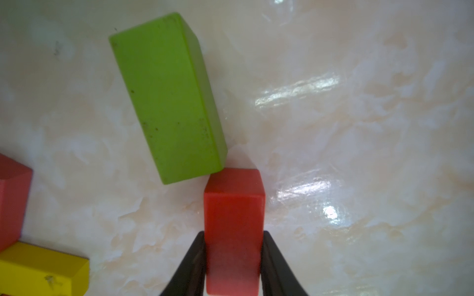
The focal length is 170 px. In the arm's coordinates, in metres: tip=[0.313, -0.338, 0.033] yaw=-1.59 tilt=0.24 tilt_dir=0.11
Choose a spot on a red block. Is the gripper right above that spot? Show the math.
Red block: at (234, 202)
Spot straight below the gripper: (234, 238)
Error right in the image ≈ 0.001 m
Error up in the image ≈ 0.029 m
Image right, in the arm's axes = (cos(yaw), sin(yaw)) = (cos(-1.59), sin(-1.59)) = (-0.019, -1.000)
Image up, in the arm's axes = (-sin(yaw), cos(yaw)) = (1.000, -0.019)
Move = error right × image right + error up × image up = 0.001 × (-0.019, -1.000) + 0.029 × (1.000, -0.019) = (0.029, -0.002) m
Target = tip + move = (0.313, -0.338) + (0.029, -0.002) = (0.342, -0.340) m
Distance to move = √(0.029² + (-0.002)²) = 0.029 m
Lined up (within 0.02 m)? 0.029 ≥ 0.02, so no
